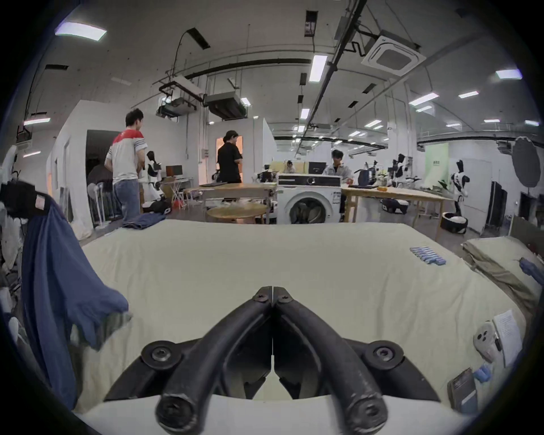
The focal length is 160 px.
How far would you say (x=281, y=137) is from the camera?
7.975 meters

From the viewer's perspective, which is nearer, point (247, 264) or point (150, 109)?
point (247, 264)

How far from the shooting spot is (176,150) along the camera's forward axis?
518.0 cm

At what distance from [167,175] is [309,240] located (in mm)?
5591

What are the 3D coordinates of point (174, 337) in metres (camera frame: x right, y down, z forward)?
(-0.211, 0.260, 0.244)

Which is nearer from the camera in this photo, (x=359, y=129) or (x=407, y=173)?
(x=407, y=173)

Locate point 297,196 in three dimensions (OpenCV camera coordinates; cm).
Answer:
(23.4, -19.1, 145.0)

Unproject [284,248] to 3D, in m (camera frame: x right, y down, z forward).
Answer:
(0.053, 0.129, 0.670)

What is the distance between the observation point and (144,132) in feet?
11.485

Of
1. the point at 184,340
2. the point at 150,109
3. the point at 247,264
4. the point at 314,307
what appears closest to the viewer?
the point at 184,340

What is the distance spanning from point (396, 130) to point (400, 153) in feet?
3.030

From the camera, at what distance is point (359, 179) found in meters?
1.878

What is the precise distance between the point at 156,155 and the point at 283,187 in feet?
16.916

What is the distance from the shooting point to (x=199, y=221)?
3.063 m

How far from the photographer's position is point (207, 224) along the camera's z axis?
3.196ft

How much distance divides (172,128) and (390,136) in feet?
28.647

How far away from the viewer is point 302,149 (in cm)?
795.4

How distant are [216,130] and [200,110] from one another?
113.6 centimetres

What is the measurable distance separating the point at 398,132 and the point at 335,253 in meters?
7.101

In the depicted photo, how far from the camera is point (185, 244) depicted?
671mm

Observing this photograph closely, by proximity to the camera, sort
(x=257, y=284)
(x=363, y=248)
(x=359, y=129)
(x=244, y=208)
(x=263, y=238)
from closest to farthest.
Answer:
1. (x=257, y=284)
2. (x=363, y=248)
3. (x=263, y=238)
4. (x=244, y=208)
5. (x=359, y=129)

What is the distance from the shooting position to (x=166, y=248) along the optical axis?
622 millimetres

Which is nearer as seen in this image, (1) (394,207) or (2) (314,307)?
(2) (314,307)
